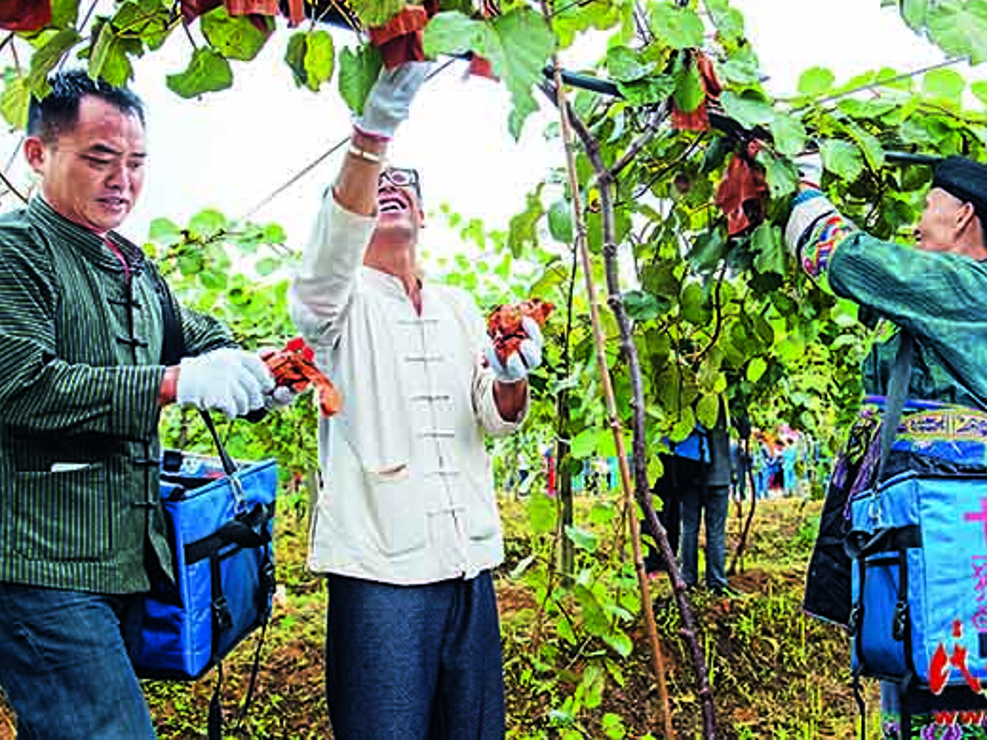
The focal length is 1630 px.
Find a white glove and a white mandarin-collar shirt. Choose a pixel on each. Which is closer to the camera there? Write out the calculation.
White glove: at (225, 381), depth ≈ 242.4 cm
White mandarin-collar shirt: at (396, 417), depth ≈ 274.9 cm
Compare the depths: 242.4 < 274.9
Answer: white glove
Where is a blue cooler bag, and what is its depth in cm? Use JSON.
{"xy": [210, 565], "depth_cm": 262.6}
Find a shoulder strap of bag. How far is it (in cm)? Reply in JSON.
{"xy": [179, 352], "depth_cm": 284.1}
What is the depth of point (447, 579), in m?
2.703
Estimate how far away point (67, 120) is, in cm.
254.5
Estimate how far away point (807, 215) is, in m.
2.885
